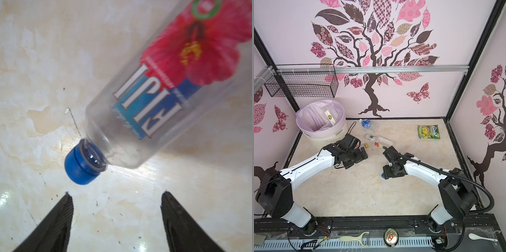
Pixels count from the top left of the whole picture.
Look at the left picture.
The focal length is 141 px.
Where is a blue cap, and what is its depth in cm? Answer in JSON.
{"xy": [82, 167], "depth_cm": 10.8}
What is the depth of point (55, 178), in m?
0.167
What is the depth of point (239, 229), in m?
0.138
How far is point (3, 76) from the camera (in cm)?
15.6
